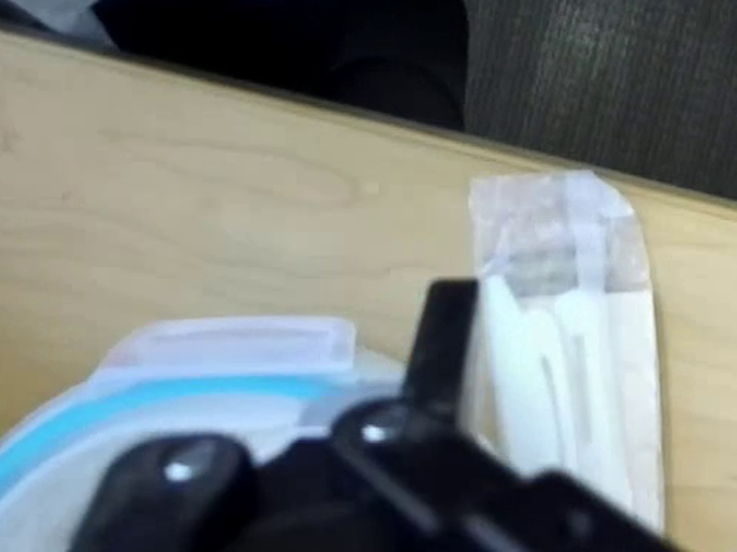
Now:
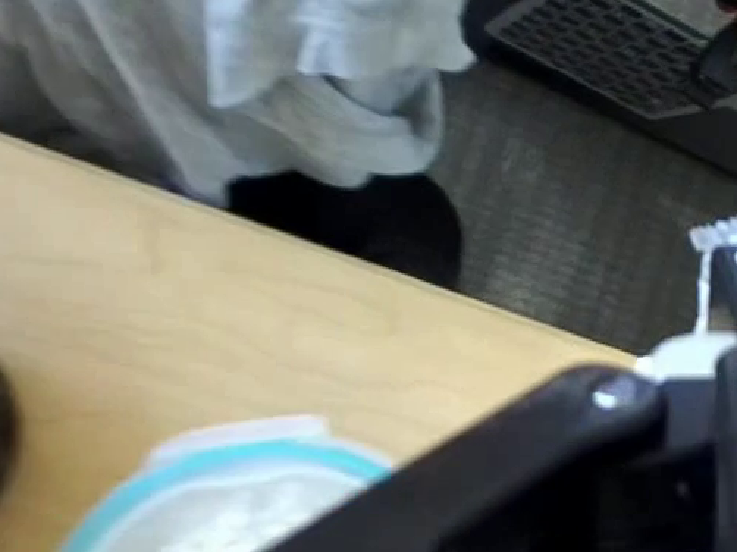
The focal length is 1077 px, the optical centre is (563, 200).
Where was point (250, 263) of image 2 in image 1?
[140, 125]
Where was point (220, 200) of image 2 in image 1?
[91, 32]
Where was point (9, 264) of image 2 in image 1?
out of view
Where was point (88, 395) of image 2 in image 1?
out of view
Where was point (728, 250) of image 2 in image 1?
moved
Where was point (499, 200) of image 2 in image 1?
out of view
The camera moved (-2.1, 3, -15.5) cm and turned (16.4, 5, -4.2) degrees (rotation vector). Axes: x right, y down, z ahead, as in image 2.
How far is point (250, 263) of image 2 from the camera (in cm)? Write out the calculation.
Match in image 1: (140, 125)
Lens distortion: small
Without the rotation = (140, 125) rotated by (-16.4, -5, 4.2) degrees = (14, 404)
Shift in x = 14 - 250 = -236 px
Pixels from centre = 14 - 563 = -549 px
Depth = (focal length × move right - pixels from centre × move ahead) / shift = (1077 × (-2.1) - (-549) × (-15.5)) / (-236) = (-2261.7 - 8509.5) / (-236) = -10771.2 / (-236) = 45.6 cm
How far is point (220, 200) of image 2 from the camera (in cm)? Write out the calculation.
Match in image 1: (91, 32)
Lens distortion: small
Without the rotation = (91, 32) rotated by (-16.4, -5, 4.2) degrees = (-19, 303)
Shift in x = -19 - 220 = -239 px
Pixels from centre = -19 - 563 = -582 px
Depth = (focal length × move right - pixels from centre × move ahead) / shift = (1077 × (-2.1) - (-582) × (-15.5)) / (-239) = (-2261.7 - 9021) / (-239) = -11282.7 / (-239) = 47.2 cm
